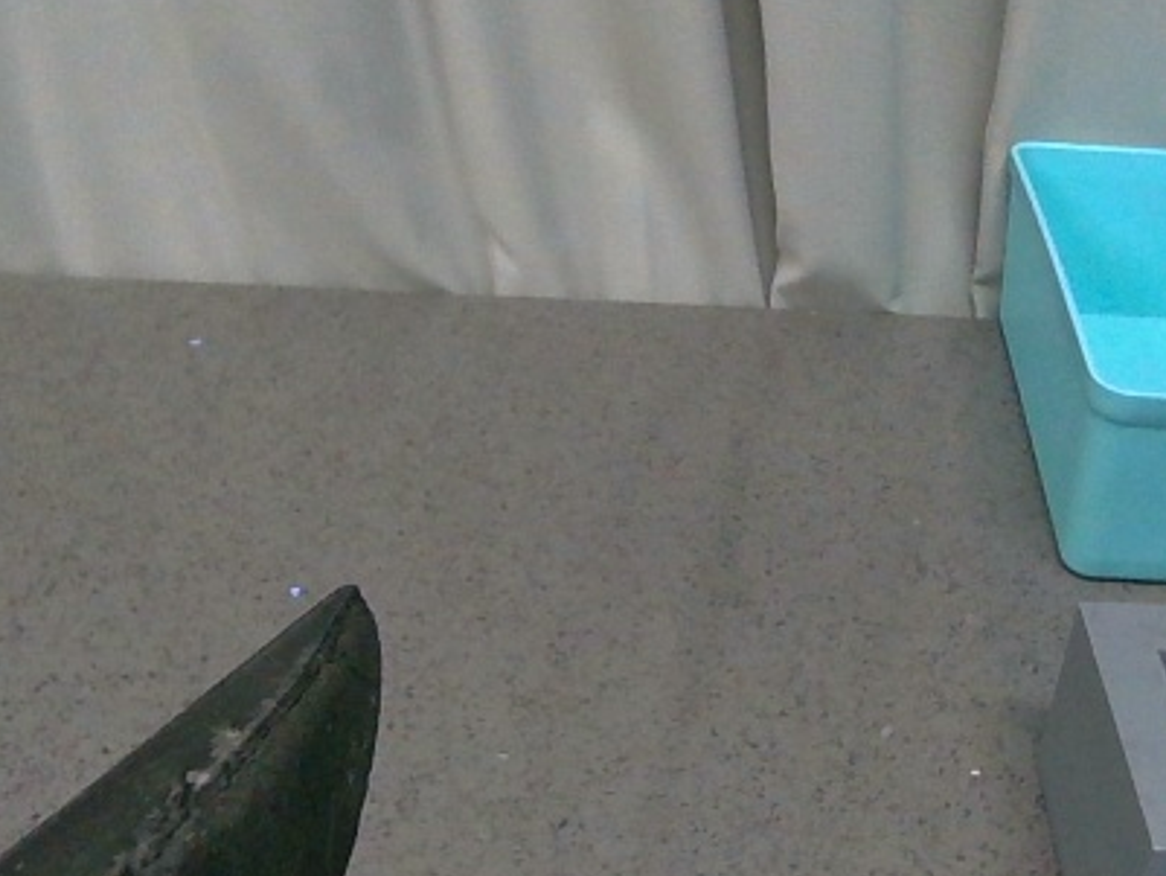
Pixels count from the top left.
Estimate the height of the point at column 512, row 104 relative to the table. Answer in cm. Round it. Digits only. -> 12
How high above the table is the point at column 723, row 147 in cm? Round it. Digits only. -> 10
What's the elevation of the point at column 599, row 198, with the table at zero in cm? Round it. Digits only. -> 6
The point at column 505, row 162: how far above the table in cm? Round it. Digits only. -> 8
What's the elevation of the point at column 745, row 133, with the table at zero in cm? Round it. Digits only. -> 11
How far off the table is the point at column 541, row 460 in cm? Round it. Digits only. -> 0
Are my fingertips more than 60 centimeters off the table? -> no
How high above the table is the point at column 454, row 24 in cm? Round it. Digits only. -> 16
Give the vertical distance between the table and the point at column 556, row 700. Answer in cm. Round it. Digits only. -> 0
